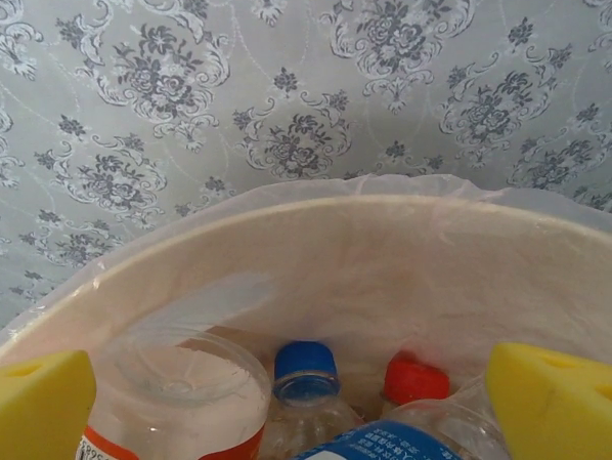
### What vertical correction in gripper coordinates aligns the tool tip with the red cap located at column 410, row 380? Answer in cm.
8.2 cm down

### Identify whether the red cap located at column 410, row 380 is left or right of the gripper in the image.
right

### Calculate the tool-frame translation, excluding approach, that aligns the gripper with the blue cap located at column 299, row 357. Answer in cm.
0.6 cm right, 7.2 cm down

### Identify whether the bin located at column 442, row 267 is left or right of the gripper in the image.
right

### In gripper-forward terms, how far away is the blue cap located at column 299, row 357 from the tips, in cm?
7.5 cm

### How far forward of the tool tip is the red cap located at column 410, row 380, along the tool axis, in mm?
69 mm

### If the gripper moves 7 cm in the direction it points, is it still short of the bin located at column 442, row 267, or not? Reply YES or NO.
NO

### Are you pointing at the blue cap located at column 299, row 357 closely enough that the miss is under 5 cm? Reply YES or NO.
NO

